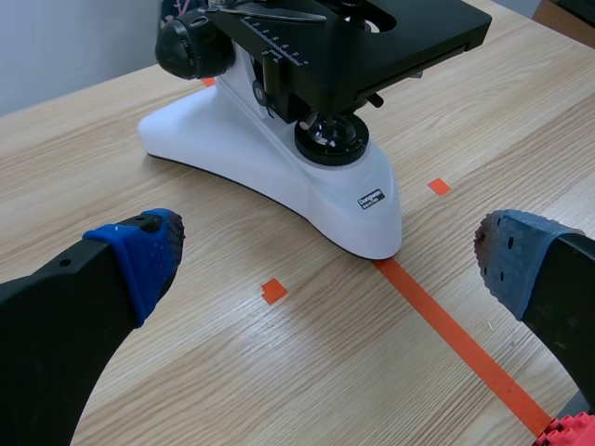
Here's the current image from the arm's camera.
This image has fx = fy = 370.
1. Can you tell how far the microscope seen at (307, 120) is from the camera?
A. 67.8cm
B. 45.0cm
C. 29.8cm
C
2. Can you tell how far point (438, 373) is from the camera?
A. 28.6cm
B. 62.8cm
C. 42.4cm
A
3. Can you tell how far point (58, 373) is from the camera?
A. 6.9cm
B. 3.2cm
A
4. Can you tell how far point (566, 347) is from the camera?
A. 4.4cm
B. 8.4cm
B
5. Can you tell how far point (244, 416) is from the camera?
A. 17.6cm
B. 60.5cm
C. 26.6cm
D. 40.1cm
C
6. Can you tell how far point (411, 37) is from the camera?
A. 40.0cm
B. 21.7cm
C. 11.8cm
B
